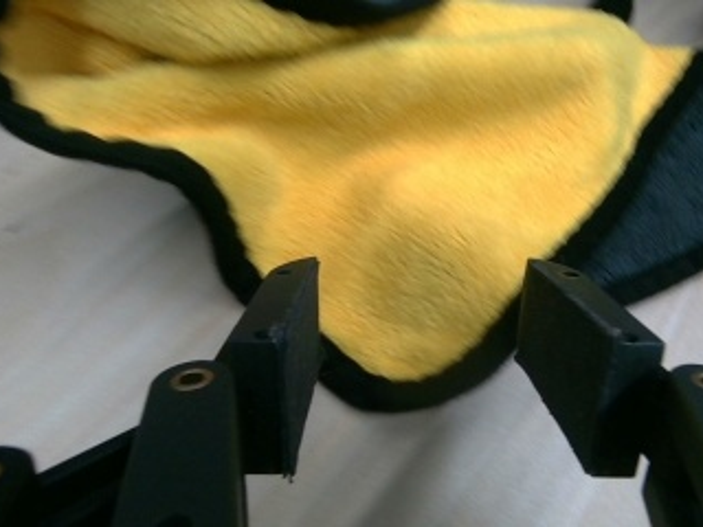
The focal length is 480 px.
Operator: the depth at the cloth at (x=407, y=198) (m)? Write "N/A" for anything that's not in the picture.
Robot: Approximately 0.146 meters.
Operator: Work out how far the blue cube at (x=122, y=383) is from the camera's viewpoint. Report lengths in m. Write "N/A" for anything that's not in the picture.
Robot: N/A
